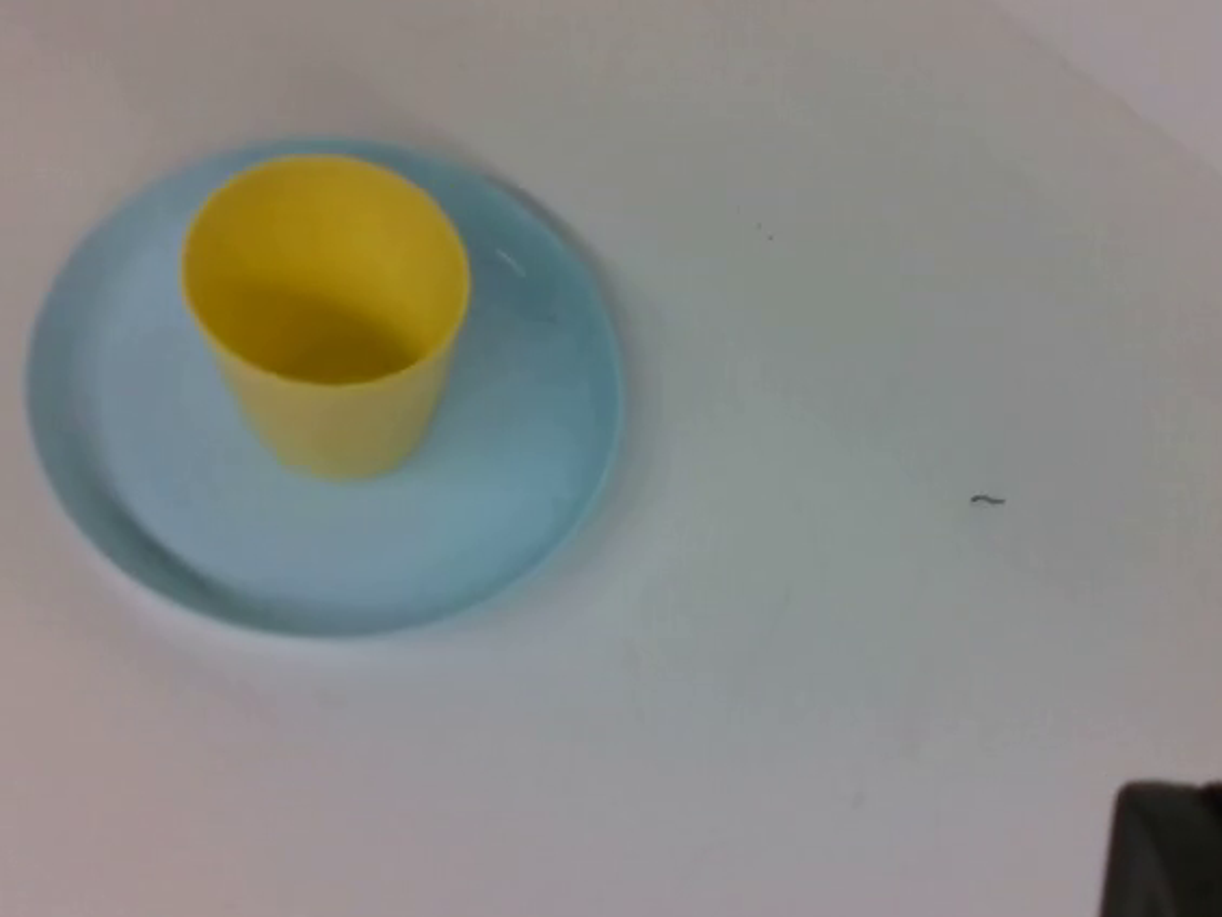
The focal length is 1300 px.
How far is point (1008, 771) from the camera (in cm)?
44.7
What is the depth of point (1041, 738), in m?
0.454
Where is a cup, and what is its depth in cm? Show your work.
Pixel: (325, 267)
Edges: (267, 161), (414, 448)
Apparent span = sqrt((414 - 267)^2 + (448 - 161)^2) = 322 px
True span: about 9.9 cm
Distance = focal length * true span / apparent span = 1300 * 9.9 / 322 = 40.0 cm
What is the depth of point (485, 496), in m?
0.448
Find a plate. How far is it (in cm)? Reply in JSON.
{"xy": [156, 468], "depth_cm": 43.6}
